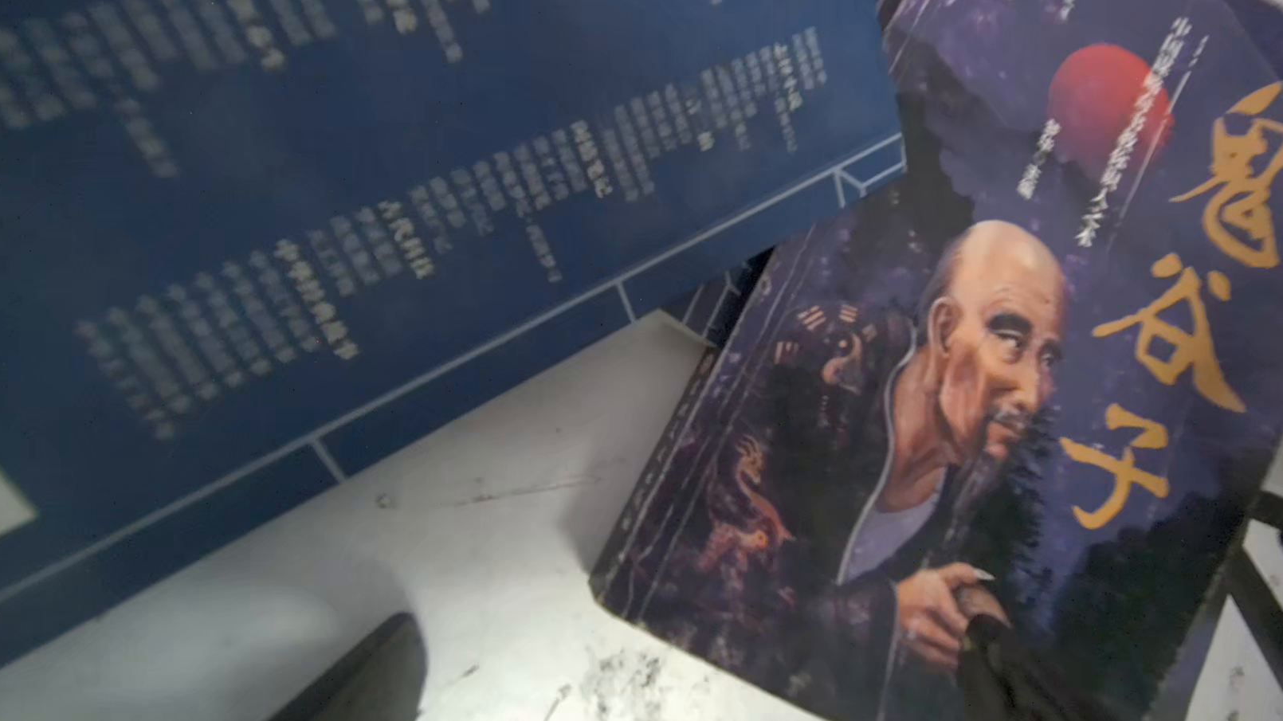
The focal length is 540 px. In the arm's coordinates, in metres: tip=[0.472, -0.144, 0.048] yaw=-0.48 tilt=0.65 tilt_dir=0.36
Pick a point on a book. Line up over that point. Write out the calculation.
Book: pixel (988, 414)
Where the gripper would land: (665, 624)
Gap right in the image ≈ 0.081 m
Gap up in the image ≈ 0.034 m
Image right, in the arm's axes = (cos(yaw), sin(yaw)) = (cos(-0.48), sin(-0.48)) = (0.887, -0.462)
Image up, in the arm's axes = (-sin(yaw), cos(yaw)) = (0.462, 0.887)
Move = gap right * image right + gap up * image up = 0.081 * (0.887, -0.462) + 0.034 * (0.462, 0.887) = (0.088, -0.007) m
Goal = tip + move = (0.472, -0.144) + (0.088, -0.007) = (0.560, -0.151) m
Distance to move = sqrt(0.088^2 + (-0.007)^2) = 0.088 m
Already lined up (within 0.02 m)? 0.088 >= 0.02, so no
